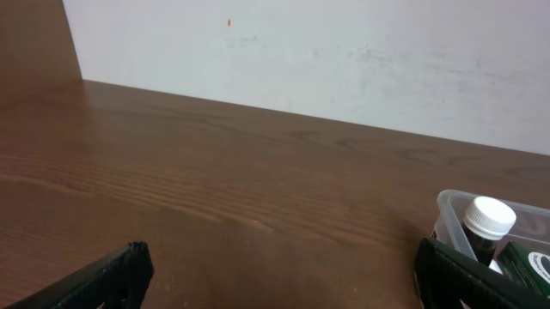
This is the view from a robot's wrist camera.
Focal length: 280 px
[request] how far away is the spot at <77, 244> from the camera in this shot
[reply] The spot at <77, 244> sits about 11.0 in away.
[request] Depth estimate for the spot at <272, 213>, please.
[reply] That's 13.7 in.
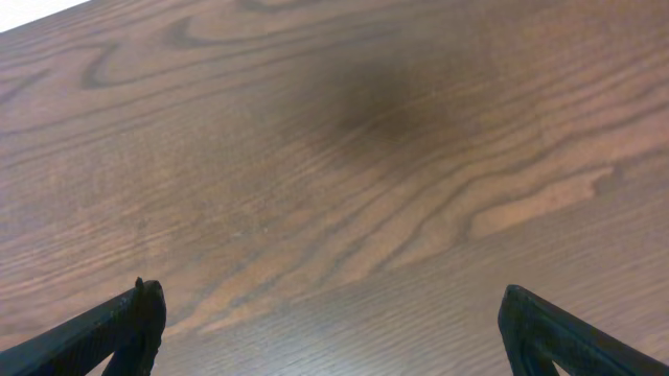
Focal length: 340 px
[request] how far away is the spot at <601, 226> from the camera in this shot
[reply] The spot at <601, 226> sits about 10.0 in away.
[request] Depth estimate for the spot at <549, 330>, please.
[reply] That's 2.9 in.
